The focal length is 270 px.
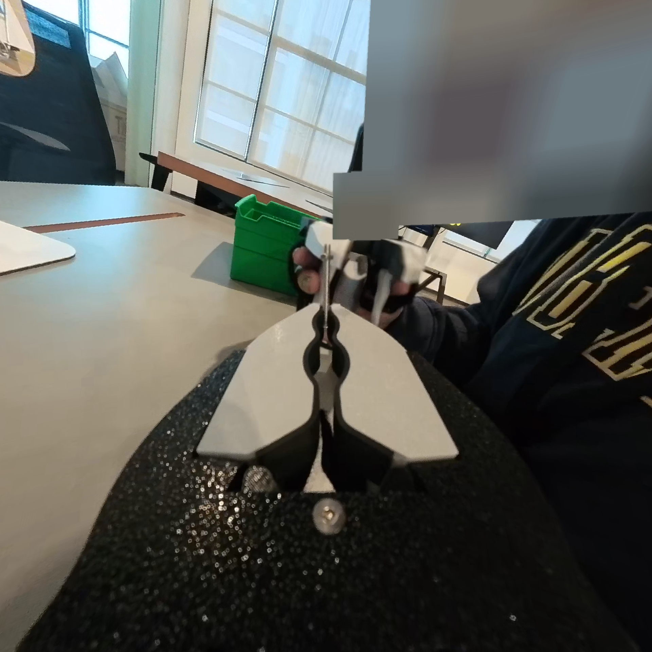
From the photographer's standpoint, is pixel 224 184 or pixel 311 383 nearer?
pixel 311 383

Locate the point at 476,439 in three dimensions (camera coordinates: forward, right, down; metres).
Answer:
(0.067, 0.037, 0.028)

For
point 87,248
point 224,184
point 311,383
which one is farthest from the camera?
point 224,184

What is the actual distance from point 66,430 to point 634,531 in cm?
29.1

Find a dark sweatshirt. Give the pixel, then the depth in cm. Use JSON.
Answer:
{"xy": [564, 352], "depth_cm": 20.4}

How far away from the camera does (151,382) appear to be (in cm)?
19.7

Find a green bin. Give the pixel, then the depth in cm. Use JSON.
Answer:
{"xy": [263, 247], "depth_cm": 38.0}

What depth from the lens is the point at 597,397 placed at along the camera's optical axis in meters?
0.170

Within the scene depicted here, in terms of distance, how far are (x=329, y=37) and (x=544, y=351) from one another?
4.585m

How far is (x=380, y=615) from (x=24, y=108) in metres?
1.372

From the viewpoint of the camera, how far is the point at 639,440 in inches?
5.60

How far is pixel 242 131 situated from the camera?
3.698 meters

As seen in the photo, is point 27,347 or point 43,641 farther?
point 27,347

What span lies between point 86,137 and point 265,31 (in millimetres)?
3630

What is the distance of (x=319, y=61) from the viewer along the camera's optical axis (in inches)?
131.95

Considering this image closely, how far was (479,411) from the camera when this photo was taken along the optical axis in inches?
2.93

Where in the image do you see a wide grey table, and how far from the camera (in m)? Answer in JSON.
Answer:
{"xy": [106, 317], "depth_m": 0.240}

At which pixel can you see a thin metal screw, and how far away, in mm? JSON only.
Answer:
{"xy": [326, 282], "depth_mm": 132}

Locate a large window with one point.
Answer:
[275, 88]

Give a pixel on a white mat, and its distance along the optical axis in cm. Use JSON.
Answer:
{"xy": [32, 247], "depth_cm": 28.6}

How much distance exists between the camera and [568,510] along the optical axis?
0.163 meters

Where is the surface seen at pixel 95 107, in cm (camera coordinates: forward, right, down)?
(100.8, -84.9, -80.7)

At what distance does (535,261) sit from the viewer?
0.966 feet
